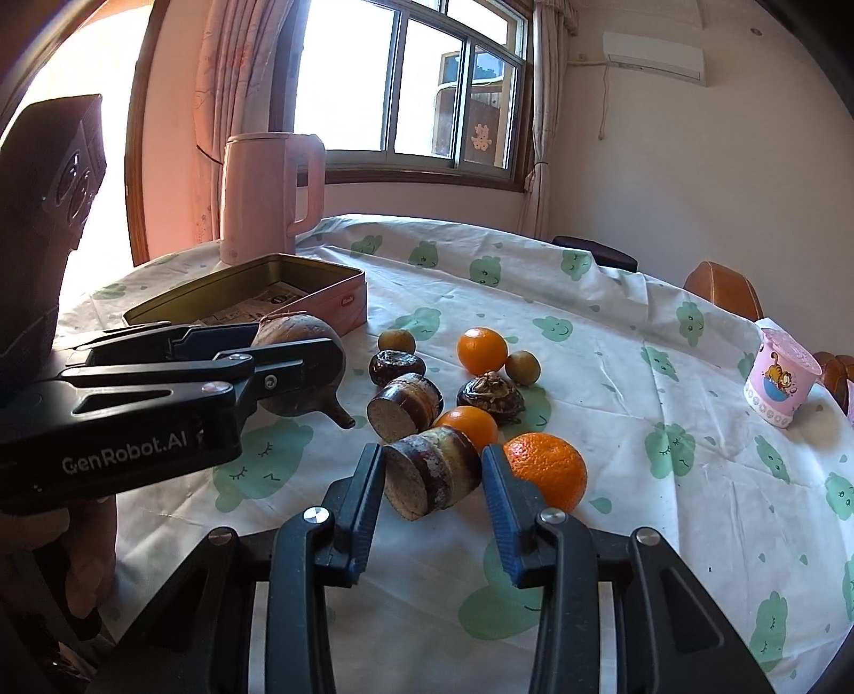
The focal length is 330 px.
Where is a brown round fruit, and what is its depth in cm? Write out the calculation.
Location: (523, 367)
Edges: (509, 354), (536, 381)
Size in pixels = √((536 − 509)² + (381 − 354)²) = 38 px
Actual size ≈ 2.8 cm
Distance = focal length × actual size ÷ size in pixels = 330 × 2.8 ÷ 38 = 24.3 cm
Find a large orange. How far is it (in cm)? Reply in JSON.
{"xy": [540, 458], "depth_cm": 13.6}
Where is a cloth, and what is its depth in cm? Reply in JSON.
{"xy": [645, 367], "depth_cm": 27.7}
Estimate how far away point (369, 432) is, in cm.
18.7
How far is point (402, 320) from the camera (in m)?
0.309
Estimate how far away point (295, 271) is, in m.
0.335
